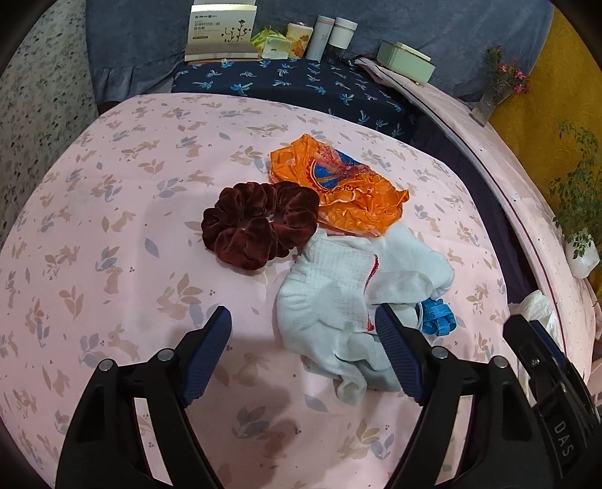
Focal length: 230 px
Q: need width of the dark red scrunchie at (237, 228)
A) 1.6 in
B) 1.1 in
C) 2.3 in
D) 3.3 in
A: D)
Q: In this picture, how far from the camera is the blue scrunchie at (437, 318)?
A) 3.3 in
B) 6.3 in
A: B)
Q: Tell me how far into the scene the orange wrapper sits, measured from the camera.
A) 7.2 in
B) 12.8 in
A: A)
